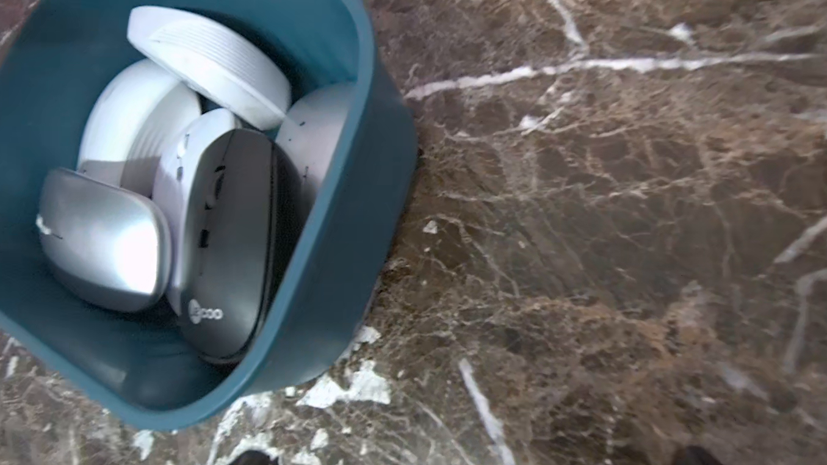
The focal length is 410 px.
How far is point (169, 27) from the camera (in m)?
0.185
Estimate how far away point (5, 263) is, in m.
0.205
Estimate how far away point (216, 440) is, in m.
0.202
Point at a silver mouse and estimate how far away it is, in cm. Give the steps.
Pixel: (102, 227)
Edges: (82, 298), (121, 188)
Size in the image = √((121 − 82)² + (298 − 188)²) = 117 px
True size ≈ 5.4 cm
Distance = focal length × true size ÷ size in the image = 410 × 5.4 ÷ 117 = 18.9 cm
